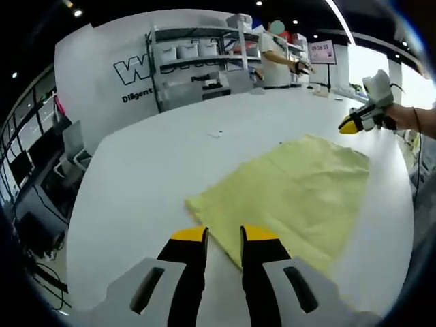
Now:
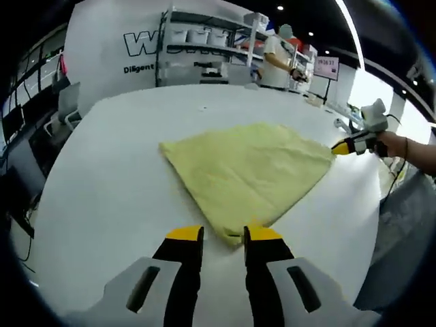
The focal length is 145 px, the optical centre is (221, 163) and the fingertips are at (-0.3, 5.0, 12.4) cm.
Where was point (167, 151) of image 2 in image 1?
[197, 211]
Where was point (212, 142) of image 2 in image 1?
[243, 183]
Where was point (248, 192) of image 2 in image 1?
[301, 245]
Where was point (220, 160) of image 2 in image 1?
[259, 207]
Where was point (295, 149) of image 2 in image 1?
[335, 169]
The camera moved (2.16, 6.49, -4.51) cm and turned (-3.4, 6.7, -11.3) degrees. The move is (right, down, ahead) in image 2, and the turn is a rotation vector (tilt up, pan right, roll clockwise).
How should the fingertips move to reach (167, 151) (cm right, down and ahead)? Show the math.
Same point in image 1: (197, 211)
Lens distortion: small
Corrected for the turn = (197, 211) rotated by (3.4, -6.7, 11.3) degrees = (171, 196)
Disparity in y = 196 - 151 = 45 px
Pixels from centre = 196 - 163 = 33 px
Depth = (focal length * move down - pixels from centre * move ahead) / disparity = (145 * 6.49 - 33 * (-4.51)) / 45 = (941.05 - (-148.83)) / 45 = 1089.88 / 45 = 24.2 cm
Right of the camera ≈ -9.5 cm
Down from the camera ≈ -2.0 cm
From the fingertips = (right, down, depth) - fingertips = (-9.5, -2.0, 24.2) - (-0.3, 5.0, 12.4) = (-9.2, -7.0, 11.8) cm
Between the fingers? no
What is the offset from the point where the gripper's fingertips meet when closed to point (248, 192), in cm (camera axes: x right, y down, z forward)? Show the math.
Same point in image 1: (301, 245)
Lens distortion: too large to triangulate
Estimated depth ≈ 18.6 cm
Right of the camera ≈ 3.5 cm
Down from the camera ≈ 3.9 cm
From the fingertips = (right, down, depth) - fingertips = (3.5, 3.9, 18.6) - (-0.3, 5.0, 12.4) = (3.8, -1.1, 6.2) cm
Between the fingers? no
